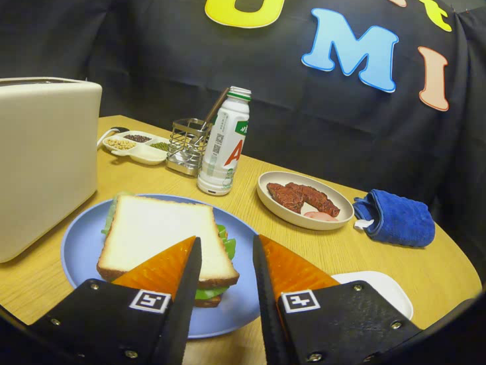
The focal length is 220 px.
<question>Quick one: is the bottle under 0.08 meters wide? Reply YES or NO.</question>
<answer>YES</answer>
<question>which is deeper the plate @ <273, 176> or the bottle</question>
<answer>the plate</answer>
